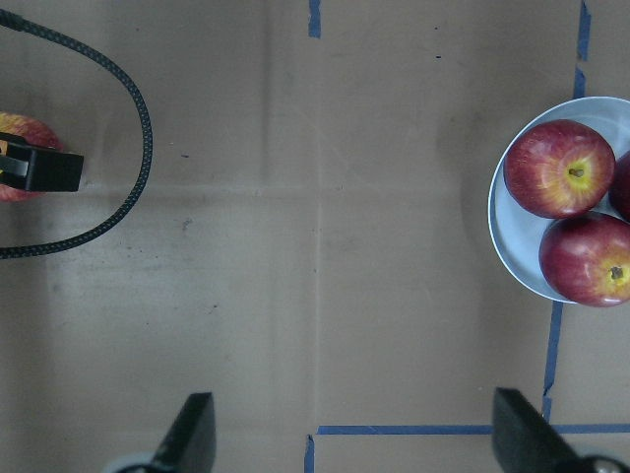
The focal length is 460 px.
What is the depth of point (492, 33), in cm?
39.2
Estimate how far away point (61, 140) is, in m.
0.400
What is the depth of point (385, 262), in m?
0.424
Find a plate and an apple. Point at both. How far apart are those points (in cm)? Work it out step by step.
Plate: at (517, 231), depth ≈ 41.3 cm
Apple: at (558, 169), depth ≈ 34.4 cm
Gap in the image plane ≈ 4.6 cm
Depth gap = 41.3 - 34.4 = 6.9 cm
Distance = √(gap in the image plane² + depth gap²) = √(4.6² + 6.9²) = 8.3 cm
